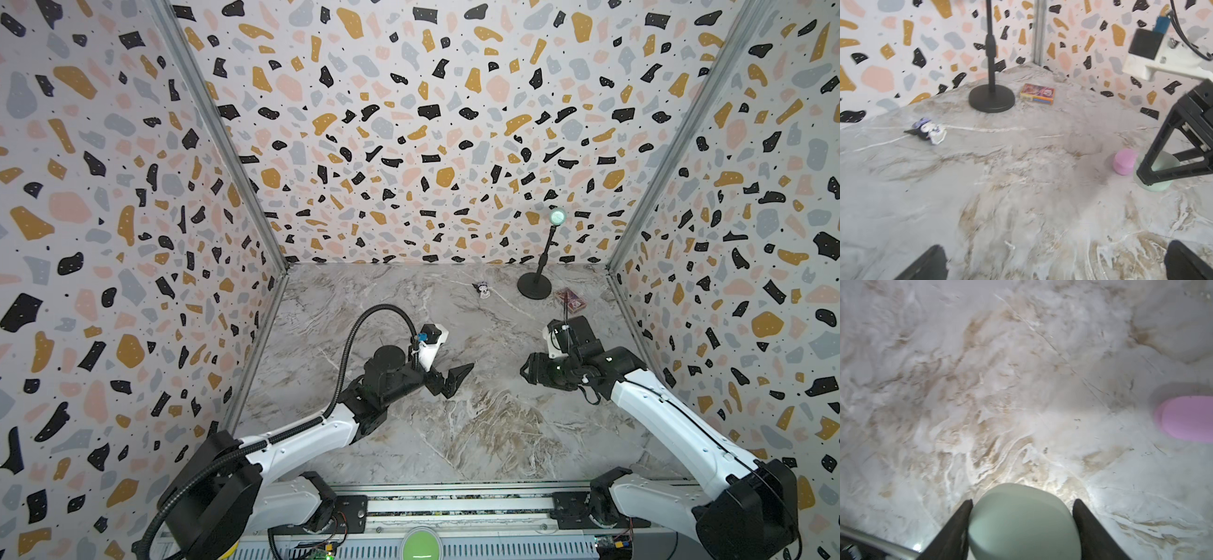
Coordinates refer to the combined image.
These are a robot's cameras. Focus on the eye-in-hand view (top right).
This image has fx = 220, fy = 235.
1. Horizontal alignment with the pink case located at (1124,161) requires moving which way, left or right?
Pretty sure it's right.
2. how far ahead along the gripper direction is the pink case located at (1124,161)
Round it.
29 cm in the pointing direction.
